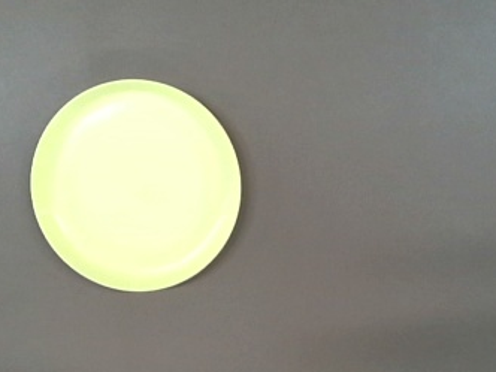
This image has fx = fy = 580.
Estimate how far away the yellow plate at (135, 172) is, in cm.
51.1
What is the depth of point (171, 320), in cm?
55.0
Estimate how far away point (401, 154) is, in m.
0.511
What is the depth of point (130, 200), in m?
0.522
